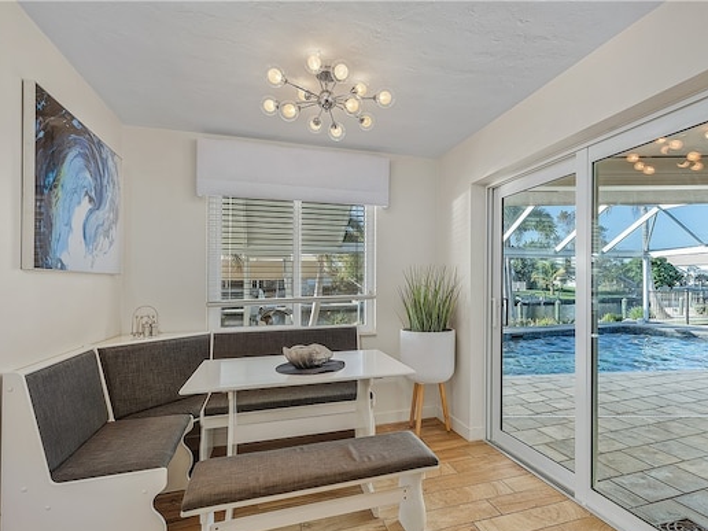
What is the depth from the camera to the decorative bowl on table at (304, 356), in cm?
217.8
